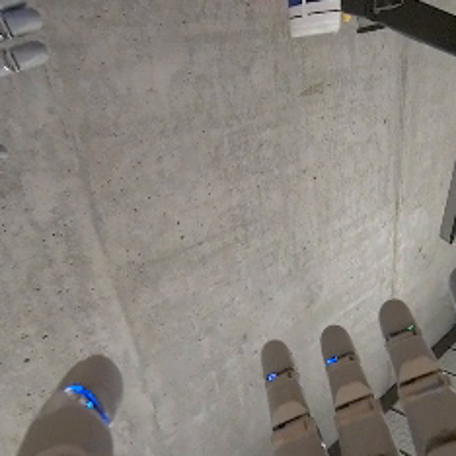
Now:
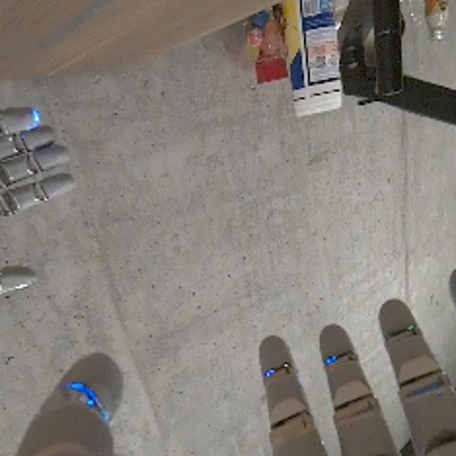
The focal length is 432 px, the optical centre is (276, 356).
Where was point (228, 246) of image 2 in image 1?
[215, 175]
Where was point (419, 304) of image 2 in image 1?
[407, 258]
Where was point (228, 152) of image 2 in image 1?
[219, 73]
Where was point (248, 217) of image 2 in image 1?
[237, 146]
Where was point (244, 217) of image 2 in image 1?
[233, 145]
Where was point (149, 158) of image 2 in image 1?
[133, 70]
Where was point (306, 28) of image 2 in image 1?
out of view
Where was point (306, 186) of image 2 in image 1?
[299, 118]
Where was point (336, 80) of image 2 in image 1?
out of view
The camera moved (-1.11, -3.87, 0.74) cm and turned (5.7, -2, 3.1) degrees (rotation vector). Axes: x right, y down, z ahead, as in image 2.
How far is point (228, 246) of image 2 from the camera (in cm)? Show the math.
Match in image 1: (215, 175)
Lens distortion: small, but non-square pixels can throw off triangulation
Estimated depth: about 113.6 cm
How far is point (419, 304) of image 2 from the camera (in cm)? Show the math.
Match in image 1: (407, 258)
Lens distortion: small, but non-square pixels can throw off triangulation
Estimated depth: about 194.5 cm
